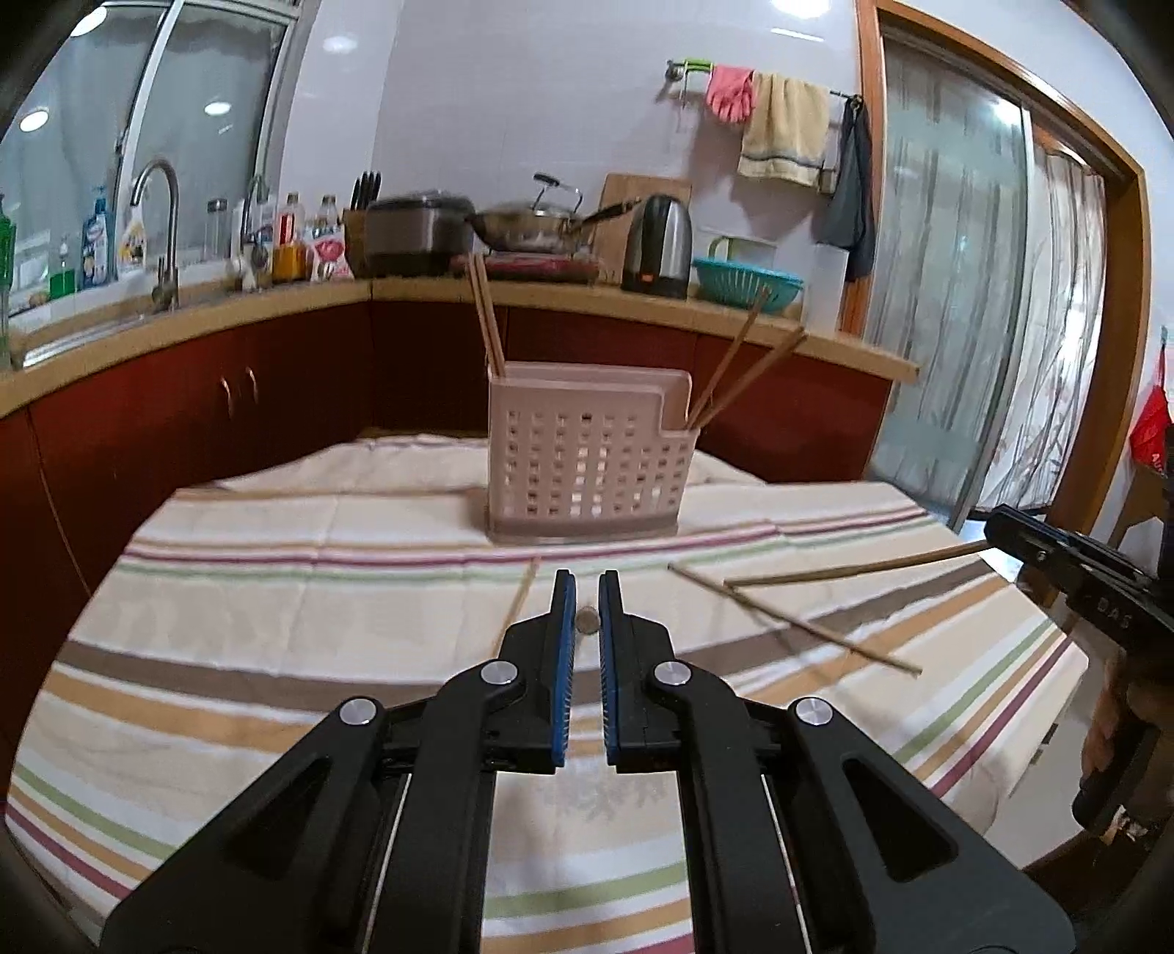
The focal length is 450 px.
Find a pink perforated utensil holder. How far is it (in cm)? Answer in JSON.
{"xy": [588, 445], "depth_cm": 36.3}
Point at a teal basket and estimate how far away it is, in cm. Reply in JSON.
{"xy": [727, 282], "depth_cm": 95.0}
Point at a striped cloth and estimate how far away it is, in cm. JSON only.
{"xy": [266, 597], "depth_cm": 27.5}
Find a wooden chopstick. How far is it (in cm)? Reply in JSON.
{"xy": [739, 597], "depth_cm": 34.7}
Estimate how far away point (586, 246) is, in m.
1.170
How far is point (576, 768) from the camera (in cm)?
20.8
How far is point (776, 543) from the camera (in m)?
0.426
